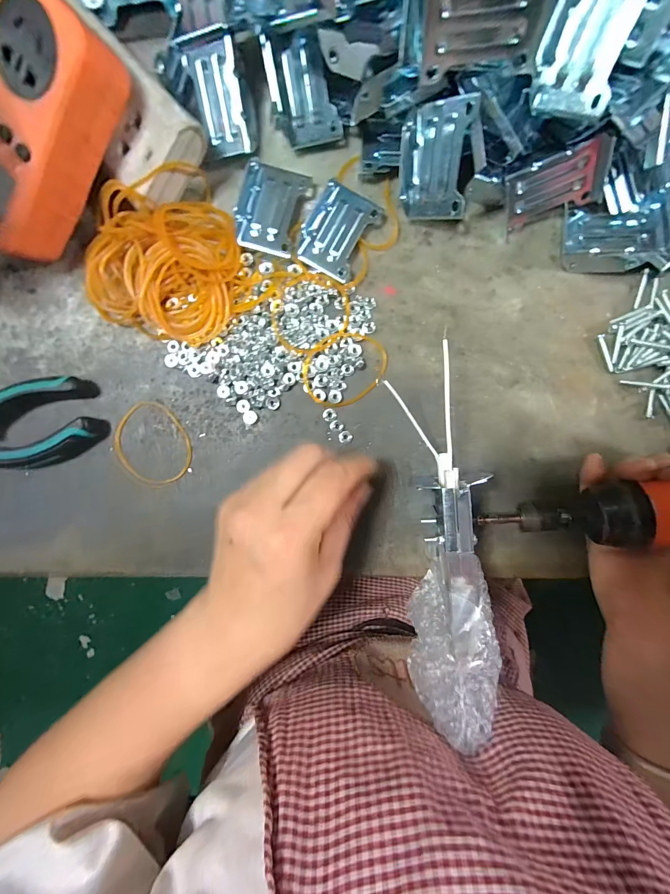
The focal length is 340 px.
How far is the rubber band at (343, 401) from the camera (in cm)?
23.8
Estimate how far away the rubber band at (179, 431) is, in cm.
24.2
